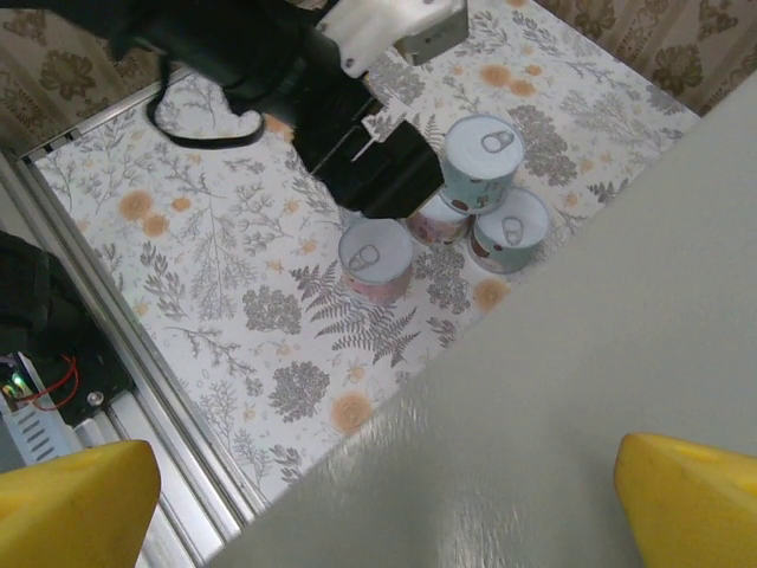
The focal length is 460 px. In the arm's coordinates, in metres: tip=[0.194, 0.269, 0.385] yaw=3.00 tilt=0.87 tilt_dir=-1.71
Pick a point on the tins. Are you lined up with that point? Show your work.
Tins: at (376, 260)
Spot straight below the gripper: (387, 466)
Gap right in the image ≈ -0.005 m
Gap up in the image ≈ 0.205 m
Image right, in the arm's axes = (cos(yaw), sin(yaw)) = (cos(3.00), sin(3.00)) = (-0.990, 0.141)
Image up, in the arm's axes = (-sin(yaw), cos(yaw)) = (-0.141, -0.990)
Move = gap right · image right + gap up · image up = -0.005 · (-0.990, 0.141) + 0.205 · (-0.141, -0.990) = (-0.024, -0.204) m
New position = tip + move = (0.194, 0.269) + (-0.024, -0.204) = (0.170, 0.065) m
Length of the move = √((-0.024)² + (-0.204)²) = 0.205 m
Lined up (within 0.02 m)? 0.205 ≥ 0.02, so no
